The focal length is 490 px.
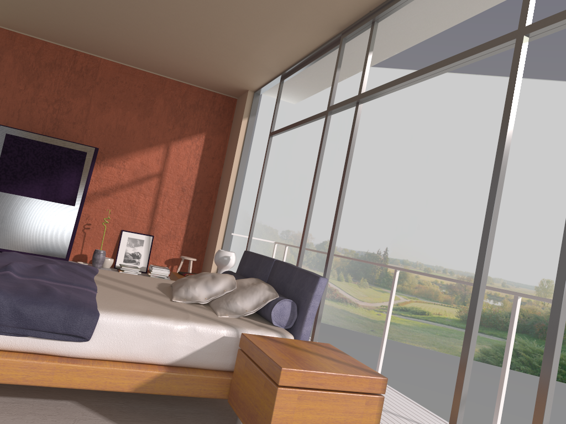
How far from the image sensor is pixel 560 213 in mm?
20837

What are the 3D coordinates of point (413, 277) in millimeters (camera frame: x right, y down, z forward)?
(5958, 2985, 22339)

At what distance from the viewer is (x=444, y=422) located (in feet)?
11.4

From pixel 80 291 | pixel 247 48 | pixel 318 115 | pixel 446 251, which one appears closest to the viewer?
pixel 80 291

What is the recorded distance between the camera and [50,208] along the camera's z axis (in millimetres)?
6287

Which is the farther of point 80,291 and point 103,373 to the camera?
point 80,291

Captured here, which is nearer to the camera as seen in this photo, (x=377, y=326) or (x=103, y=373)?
(x=103, y=373)

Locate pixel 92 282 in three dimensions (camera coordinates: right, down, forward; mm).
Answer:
(-1314, 485, 3373)

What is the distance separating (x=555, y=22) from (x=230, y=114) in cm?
570

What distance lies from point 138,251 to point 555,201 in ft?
64.1

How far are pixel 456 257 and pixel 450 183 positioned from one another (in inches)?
133

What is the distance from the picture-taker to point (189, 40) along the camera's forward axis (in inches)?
221

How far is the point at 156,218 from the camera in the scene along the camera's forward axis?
284 inches

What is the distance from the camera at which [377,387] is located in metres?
2.33

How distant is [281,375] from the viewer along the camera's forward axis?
215 centimetres

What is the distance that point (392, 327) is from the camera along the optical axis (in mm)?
22367

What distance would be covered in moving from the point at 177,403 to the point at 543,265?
21316 mm

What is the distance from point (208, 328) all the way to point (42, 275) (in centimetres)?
117

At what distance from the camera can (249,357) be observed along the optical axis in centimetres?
258

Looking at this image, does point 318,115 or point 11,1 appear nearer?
point 318,115

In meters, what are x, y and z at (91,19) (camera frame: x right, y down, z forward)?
(-2.18, -2.19, 5.58)

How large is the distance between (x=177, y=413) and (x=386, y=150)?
71.0 feet

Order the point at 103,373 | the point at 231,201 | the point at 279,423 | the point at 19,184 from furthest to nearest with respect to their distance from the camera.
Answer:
the point at 231,201, the point at 19,184, the point at 103,373, the point at 279,423
